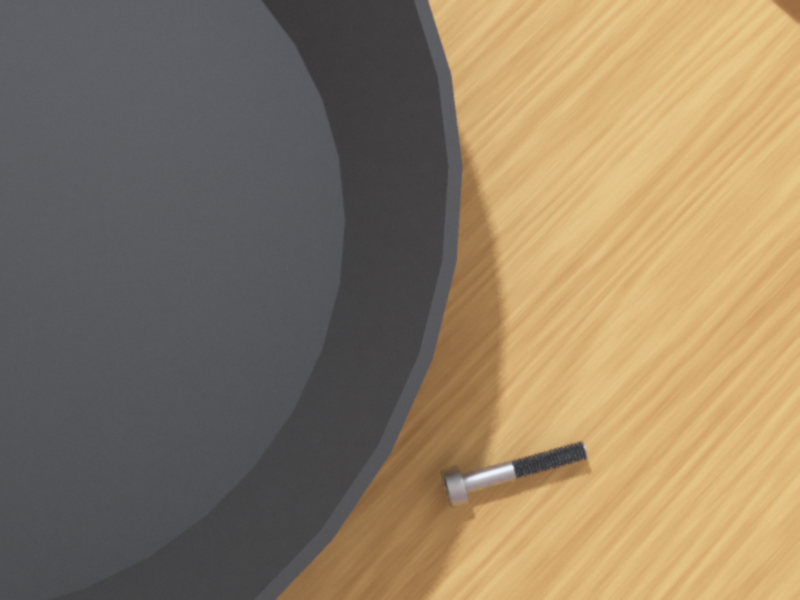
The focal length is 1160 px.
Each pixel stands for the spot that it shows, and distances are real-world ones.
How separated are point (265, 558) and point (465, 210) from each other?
4.02 inches

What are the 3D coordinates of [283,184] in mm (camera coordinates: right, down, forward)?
(-29, -29, 287)

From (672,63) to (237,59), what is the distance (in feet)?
0.366

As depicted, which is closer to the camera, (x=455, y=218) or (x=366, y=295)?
(x=455, y=218)

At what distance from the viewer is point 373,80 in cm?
27.0

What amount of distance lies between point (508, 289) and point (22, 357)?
0.119m

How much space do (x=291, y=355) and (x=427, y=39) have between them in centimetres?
8.2

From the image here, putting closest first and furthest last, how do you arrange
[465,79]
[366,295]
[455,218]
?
1. [455,218]
2. [366,295]
3. [465,79]

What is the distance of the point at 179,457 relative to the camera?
0.274 metres

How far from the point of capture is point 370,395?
0.246 m

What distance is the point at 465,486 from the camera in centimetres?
26.9

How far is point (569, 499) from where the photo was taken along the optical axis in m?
0.275

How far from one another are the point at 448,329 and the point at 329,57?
0.239 ft

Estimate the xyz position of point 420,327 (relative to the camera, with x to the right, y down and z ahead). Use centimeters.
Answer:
(0.4, 0.6, 24.0)

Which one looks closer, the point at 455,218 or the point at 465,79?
the point at 455,218

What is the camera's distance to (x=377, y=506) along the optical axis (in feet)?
0.903

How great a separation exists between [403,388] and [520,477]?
5.5 centimetres

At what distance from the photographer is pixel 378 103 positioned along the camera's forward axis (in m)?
0.270

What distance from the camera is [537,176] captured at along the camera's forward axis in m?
0.291

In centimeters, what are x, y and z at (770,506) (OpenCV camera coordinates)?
(8.8, 4.9, 27.5)

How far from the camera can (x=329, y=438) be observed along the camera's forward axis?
0.826 ft

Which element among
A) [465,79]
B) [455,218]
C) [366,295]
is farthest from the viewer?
[465,79]

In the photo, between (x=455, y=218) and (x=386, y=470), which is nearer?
(x=455, y=218)
